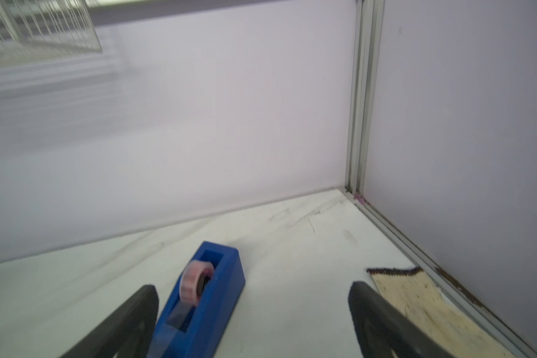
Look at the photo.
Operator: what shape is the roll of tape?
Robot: it's round, like a ring.
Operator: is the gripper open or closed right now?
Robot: it's open, with a wide gap between the fingers.
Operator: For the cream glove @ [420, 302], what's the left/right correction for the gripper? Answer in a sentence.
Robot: My estimate is 208 mm to the right.
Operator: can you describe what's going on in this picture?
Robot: a black gripper is over a white surface with pale walls behind it and to the right. there's a blue tape dispenser near the left finger and a cream knitted item with a dark edge on the right. part of a white wire rack shows in the top left corner.
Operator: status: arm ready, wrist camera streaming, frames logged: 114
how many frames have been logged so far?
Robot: 114 frames
